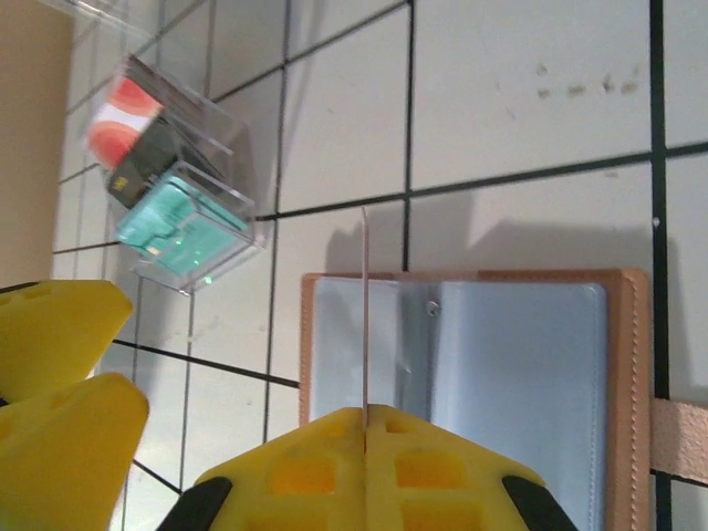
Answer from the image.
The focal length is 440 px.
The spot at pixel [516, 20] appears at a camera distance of 178 mm.
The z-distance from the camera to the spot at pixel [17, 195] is 638 mm.
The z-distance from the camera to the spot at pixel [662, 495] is 133 mm.
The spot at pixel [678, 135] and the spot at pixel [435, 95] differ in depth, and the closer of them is the spot at pixel [678, 135].
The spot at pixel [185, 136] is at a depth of 267 mm.
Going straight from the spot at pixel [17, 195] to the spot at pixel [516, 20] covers 728 mm.
